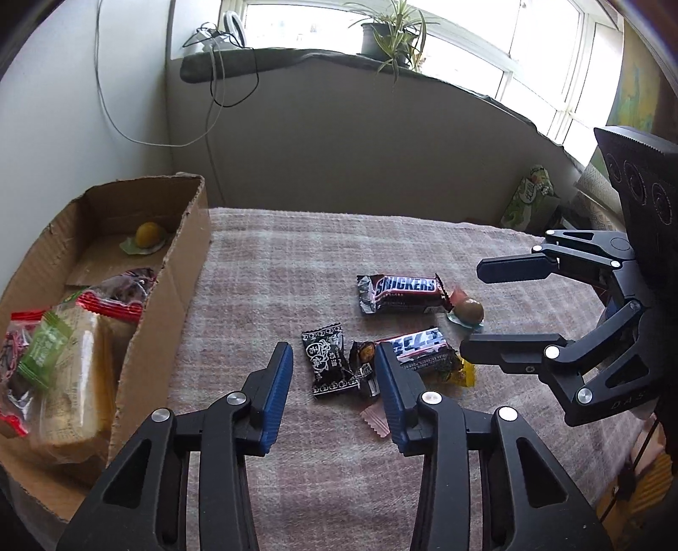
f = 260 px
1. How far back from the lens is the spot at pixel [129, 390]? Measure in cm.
8.0 cm
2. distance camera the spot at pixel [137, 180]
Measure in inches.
7.1 in
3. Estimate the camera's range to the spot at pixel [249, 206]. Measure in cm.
67.8 cm
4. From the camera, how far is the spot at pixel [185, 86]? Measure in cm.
39.9 cm
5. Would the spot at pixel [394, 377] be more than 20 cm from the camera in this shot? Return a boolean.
false
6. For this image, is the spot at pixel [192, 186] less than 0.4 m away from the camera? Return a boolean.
true
